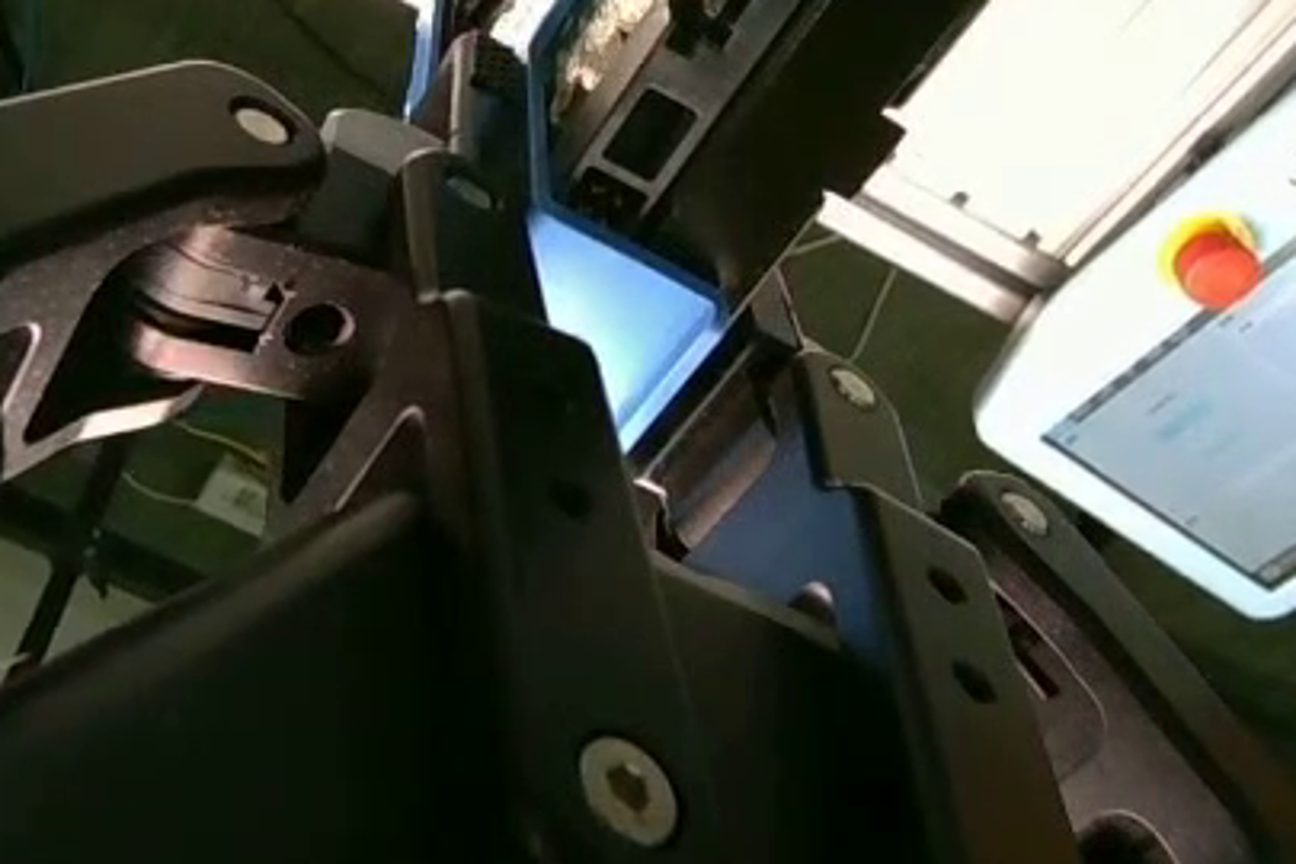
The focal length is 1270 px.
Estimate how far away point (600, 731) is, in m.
0.07
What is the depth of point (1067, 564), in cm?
11.6
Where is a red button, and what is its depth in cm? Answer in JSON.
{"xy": [1217, 270], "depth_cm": 48.4}
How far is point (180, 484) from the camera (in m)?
1.79
